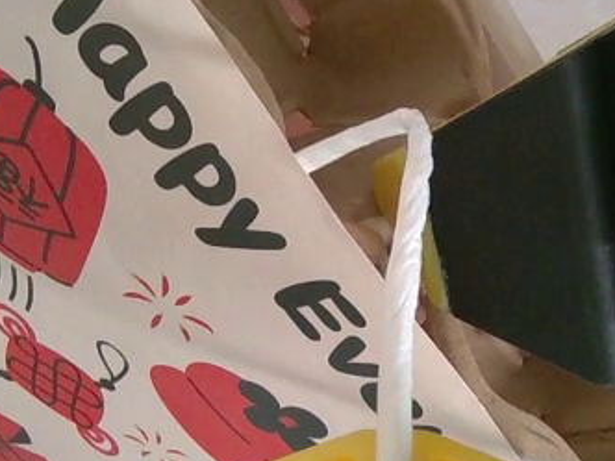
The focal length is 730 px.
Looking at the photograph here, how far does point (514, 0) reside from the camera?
55.4 centimetres

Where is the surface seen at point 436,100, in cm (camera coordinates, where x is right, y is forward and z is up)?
(3.7, 20.5, 3.7)

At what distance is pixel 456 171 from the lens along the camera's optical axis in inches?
5.02

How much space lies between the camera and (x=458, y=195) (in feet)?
0.424

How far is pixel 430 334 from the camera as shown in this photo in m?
0.144

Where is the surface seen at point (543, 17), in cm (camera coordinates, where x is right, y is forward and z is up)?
(18.2, 54.4, 16.4)

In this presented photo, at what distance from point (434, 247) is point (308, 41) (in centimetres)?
10.0

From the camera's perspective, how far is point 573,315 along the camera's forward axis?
0.122 meters

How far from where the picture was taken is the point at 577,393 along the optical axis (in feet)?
0.607

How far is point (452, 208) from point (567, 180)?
0.081 feet

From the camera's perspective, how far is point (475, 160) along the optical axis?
12.4cm

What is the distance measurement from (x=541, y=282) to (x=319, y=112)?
0.114 meters

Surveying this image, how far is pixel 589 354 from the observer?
0.123 metres

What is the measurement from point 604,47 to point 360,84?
0.115 meters

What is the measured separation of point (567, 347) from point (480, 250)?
0.076ft

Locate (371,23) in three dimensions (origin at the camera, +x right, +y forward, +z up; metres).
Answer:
(0.018, 0.205, 0.058)

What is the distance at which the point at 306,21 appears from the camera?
0.695 feet

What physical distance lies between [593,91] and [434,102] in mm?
99
